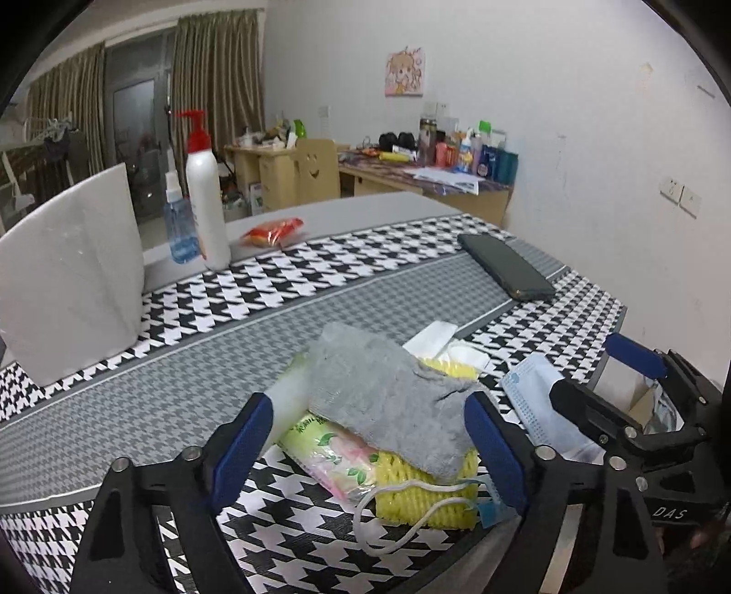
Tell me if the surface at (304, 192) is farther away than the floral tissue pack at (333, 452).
yes

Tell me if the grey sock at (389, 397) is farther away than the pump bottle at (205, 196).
no

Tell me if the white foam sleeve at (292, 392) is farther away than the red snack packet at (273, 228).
no

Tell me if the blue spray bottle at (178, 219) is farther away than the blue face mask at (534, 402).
yes

